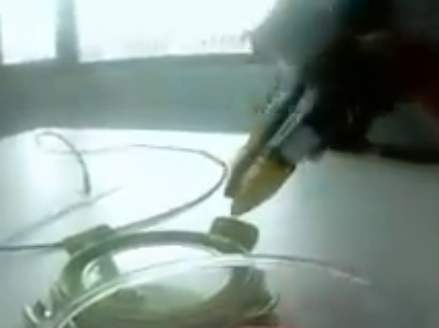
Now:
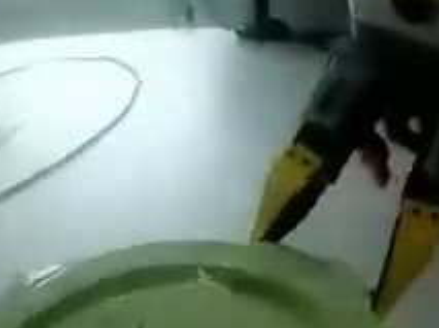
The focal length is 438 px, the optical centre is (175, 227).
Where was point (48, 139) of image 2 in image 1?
[136, 204]
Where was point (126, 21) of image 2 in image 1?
[213, 130]
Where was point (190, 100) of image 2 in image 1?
hidden
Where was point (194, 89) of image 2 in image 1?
hidden
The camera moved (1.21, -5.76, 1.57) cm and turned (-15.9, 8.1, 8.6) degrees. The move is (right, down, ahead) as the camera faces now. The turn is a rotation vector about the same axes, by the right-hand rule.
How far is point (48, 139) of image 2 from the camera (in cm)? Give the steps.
Match in image 1: (136, 204)
Lens distortion: too large to triangulate
Depth by eye ≈ 47.6 cm
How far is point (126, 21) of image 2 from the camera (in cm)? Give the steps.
Match in image 1: (213, 130)
Lens distortion: too large to triangulate
Depth by eye ≈ 137.6 cm
